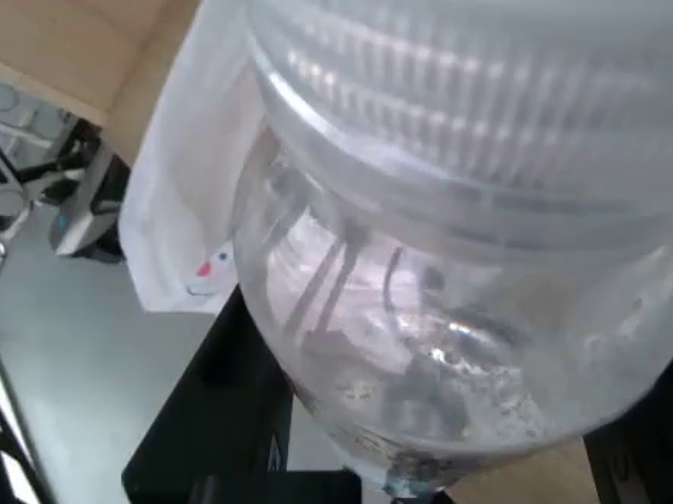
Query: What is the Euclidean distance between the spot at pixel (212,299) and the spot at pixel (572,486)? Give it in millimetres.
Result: 282 mm
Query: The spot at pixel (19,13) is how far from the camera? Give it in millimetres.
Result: 656 mm
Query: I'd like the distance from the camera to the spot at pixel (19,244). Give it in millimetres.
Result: 2587 mm
